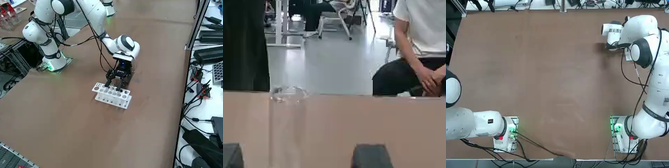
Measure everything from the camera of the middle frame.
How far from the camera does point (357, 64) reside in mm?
3801

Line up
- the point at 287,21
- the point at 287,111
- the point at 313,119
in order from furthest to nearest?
the point at 287,21 > the point at 313,119 > the point at 287,111

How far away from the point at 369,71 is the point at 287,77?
36.60 inches

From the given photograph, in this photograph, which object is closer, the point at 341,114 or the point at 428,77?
the point at 341,114

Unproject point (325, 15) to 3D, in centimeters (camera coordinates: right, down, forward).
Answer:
(-15.7, -117.7, 536.7)

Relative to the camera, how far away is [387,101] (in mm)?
642

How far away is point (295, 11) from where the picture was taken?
17.962 ft

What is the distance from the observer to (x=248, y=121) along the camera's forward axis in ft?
1.734

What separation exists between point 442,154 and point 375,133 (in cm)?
10.2

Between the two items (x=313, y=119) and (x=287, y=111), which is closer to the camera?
(x=287, y=111)

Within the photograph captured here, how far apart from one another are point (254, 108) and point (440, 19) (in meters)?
1.274

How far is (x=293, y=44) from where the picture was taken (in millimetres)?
4714

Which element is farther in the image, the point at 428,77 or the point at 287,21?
the point at 287,21

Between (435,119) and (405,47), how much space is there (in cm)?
111.8

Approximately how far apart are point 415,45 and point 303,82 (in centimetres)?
159.0

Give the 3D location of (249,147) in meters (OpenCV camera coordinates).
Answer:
(-0.119, 0.089, 0.451)

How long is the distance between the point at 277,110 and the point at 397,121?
434mm

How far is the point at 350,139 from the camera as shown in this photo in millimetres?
491

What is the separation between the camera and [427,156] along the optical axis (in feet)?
1.502

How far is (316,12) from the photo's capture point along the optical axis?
5.209 meters

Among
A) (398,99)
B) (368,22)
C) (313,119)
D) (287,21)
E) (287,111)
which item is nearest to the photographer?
(287,111)

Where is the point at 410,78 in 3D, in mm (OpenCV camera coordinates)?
(384, -30, 1646)

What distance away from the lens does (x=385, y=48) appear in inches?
184.92
